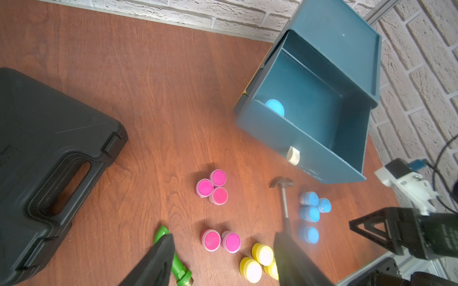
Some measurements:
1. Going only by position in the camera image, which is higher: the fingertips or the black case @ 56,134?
The black case @ 56,134
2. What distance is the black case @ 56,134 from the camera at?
~9.4 in
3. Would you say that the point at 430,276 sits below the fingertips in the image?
Yes
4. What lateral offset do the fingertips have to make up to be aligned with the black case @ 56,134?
Left: 9.9 in
